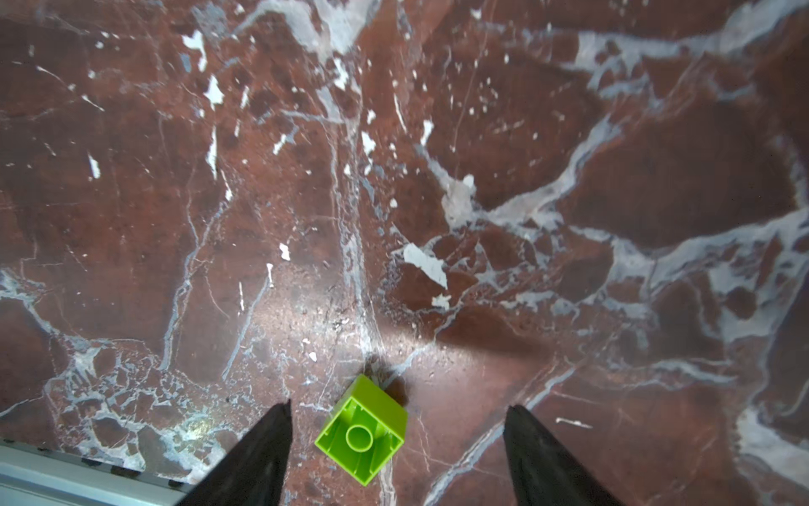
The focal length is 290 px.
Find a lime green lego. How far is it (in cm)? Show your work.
Location: (360, 438)
Opposite edges: (335, 406), (393, 455)
Size in pixels = sqrt((393 - 335)^2 + (455 - 406)^2) = 76 px
Physical size ≈ 3.4 cm
Depth = focal length * physical size / size in pixels = 290 * 3.4 / 76 = 13.0 cm
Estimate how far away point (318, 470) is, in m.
0.167
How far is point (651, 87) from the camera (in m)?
0.119
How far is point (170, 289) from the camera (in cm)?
16.2
